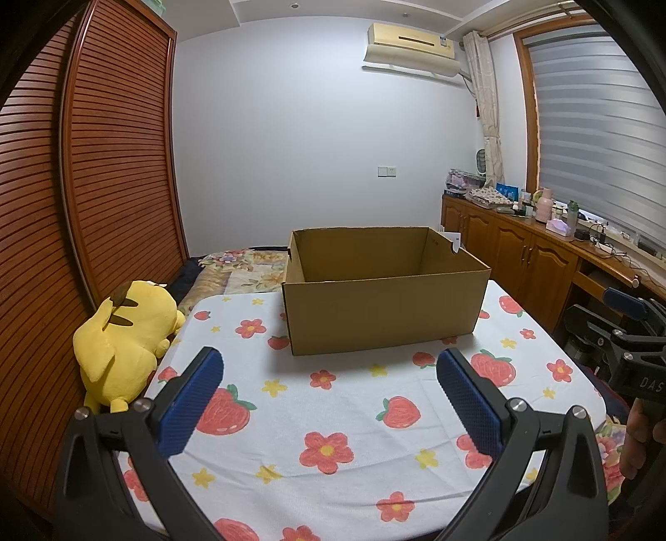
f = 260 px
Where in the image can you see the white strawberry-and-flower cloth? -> (333, 416)
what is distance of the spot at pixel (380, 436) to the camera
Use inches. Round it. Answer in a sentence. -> In camera coordinates, the spot at pixel (380, 436) has a depth of 9 inches.
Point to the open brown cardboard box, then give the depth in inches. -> (383, 308), 13 inches
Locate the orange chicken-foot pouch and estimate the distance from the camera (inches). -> The camera can't see the orange chicken-foot pouch from here.
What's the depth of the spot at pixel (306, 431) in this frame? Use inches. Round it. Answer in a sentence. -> The photo places the spot at pixel (306, 431) at a depth of 10 inches.
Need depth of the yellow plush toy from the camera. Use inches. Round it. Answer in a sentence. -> The yellow plush toy sits 19 inches from the camera.
